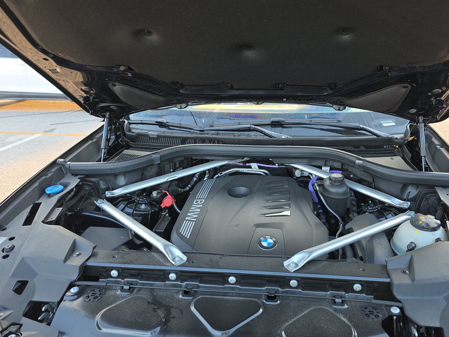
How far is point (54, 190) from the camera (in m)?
1.292
